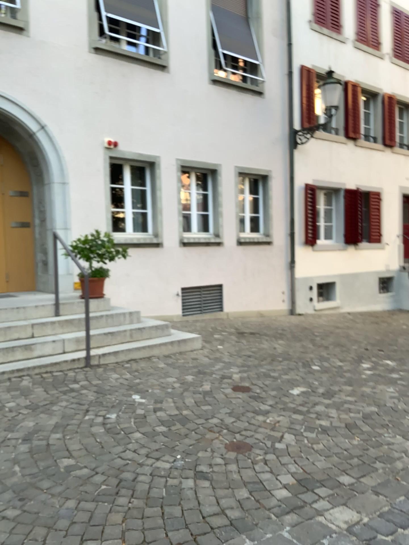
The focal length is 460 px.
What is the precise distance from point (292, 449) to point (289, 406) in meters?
0.73

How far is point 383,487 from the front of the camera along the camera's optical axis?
8.81 ft

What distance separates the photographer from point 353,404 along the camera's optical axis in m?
3.90

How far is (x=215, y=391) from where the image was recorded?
4.21 metres

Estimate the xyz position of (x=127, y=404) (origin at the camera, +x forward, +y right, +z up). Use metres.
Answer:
(3.89, -0.65, -1.18)

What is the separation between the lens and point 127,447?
3.09 m

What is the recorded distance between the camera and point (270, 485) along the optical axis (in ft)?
8.61

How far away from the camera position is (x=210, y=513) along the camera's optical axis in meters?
2.42

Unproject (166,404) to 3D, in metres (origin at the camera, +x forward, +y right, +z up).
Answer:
(3.89, -0.32, -1.17)

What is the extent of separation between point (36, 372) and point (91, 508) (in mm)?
2668

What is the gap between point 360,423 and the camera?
12.0ft

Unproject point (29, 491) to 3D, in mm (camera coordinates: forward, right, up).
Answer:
(2518, -957, -1242)

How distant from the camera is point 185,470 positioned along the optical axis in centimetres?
280

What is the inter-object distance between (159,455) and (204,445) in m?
0.34

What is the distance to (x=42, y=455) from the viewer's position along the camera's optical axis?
2.93m
